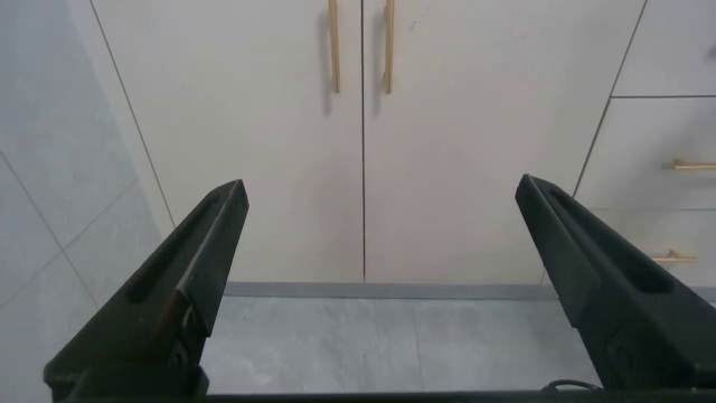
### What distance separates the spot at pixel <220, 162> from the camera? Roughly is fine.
Looks like 28 in.

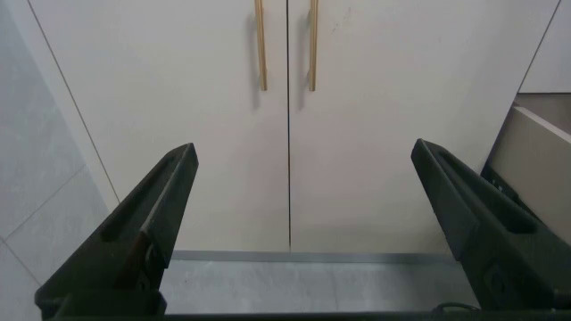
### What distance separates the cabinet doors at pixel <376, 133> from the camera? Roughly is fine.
Looks like 22 in.

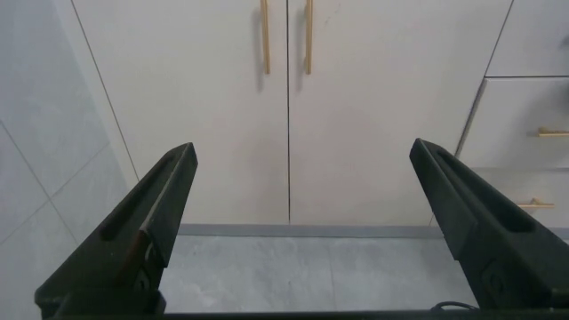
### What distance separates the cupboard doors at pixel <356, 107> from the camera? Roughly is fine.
Looks like 26 in.

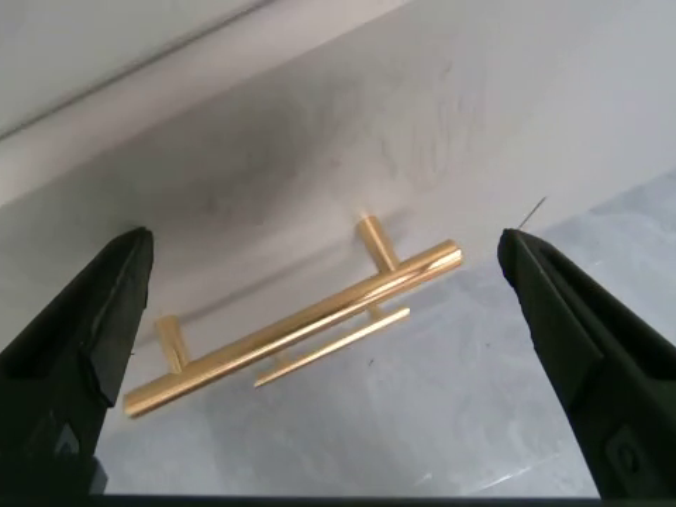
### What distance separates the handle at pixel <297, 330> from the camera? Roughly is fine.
Looks like 8 in.

